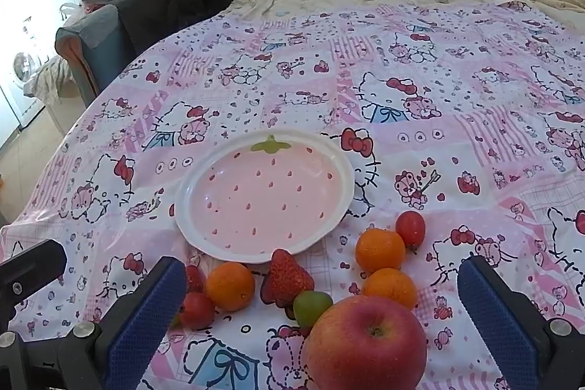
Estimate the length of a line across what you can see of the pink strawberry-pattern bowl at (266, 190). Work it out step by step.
Physical size ~ 19.8 cm
Edges: (176, 219), (352, 171)
Apparent size = sqrt((352 - 176)**2 + (219 - 171)**2) = 182 px
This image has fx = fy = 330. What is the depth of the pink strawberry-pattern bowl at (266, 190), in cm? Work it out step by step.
Distance from the camera = focal length * physical size / apparent size = 330 * 19.8 / 182 = 35.9 cm
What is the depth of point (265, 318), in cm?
24.5
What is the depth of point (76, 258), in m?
0.29
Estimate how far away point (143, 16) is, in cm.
70.3
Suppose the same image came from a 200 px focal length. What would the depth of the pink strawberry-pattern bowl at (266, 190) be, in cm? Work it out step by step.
Distance from the camera = focal length * physical size / apparent size = 200 * 19.8 / 182 = 21.8 cm
